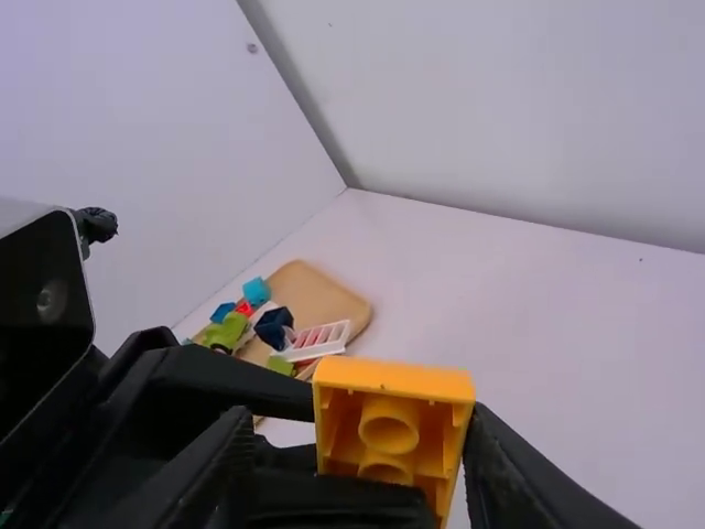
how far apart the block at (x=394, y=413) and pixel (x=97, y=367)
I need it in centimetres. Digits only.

9.6

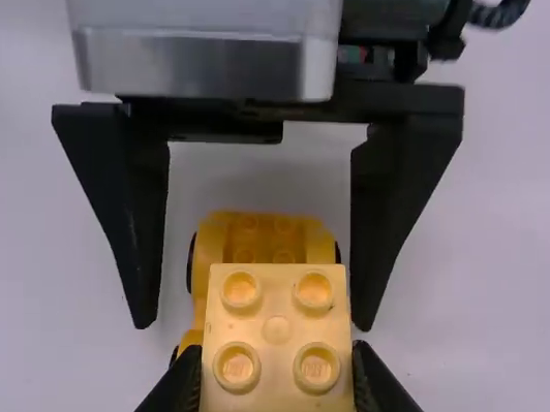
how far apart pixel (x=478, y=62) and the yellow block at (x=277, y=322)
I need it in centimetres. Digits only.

26.4

